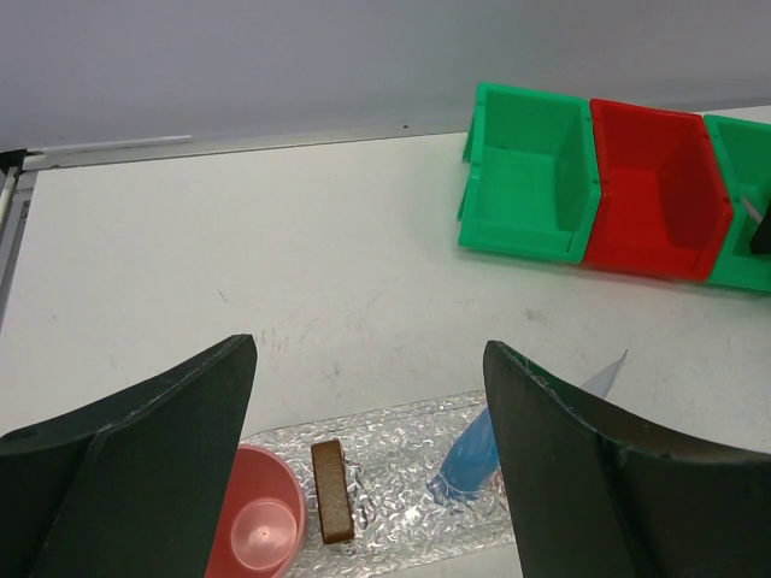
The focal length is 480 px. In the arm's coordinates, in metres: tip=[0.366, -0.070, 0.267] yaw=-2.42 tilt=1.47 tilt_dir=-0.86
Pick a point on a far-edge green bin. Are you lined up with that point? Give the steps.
Far-edge green bin: pixel (531, 198)
Where the gripper would land if lowered vertically: (358, 497)
Offset right in the picture ~ 0.179 m
Offset up in the picture ~ 0.311 m
Picture right, in the arm's axes = (cos(yaw), sin(yaw)) = (cos(-2.42), sin(-2.42)) = (-0.751, -0.661)
Picture up, in the arm's axes = (-sin(yaw), cos(yaw)) = (0.661, -0.751)
Move = offset right * picture right + offset up * picture up = 0.179 * (-0.751, -0.661) + 0.311 * (0.661, -0.751) = (0.071, -0.352) m
Goal = tip + move = (0.366, -0.070) + (0.071, -0.352) = (0.437, -0.422) m
Length of the move = sqrt(0.071**2 + (-0.352)**2) = 0.359 m
Lined up (within 0.02 m)? 0.359 >= 0.02, so no
